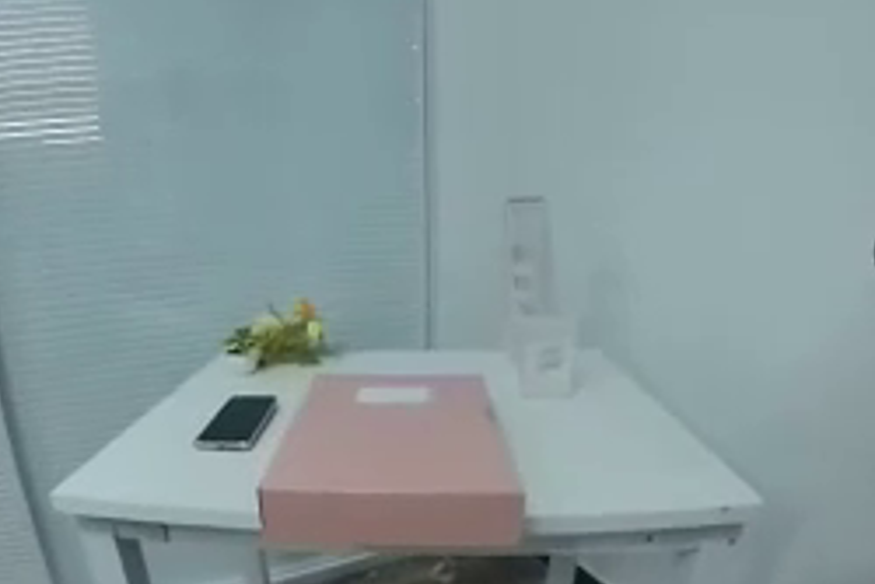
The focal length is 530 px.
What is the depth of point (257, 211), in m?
1.20
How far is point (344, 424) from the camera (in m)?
0.59
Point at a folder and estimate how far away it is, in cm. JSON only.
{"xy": [390, 452], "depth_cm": 52.6}
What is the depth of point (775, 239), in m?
0.78
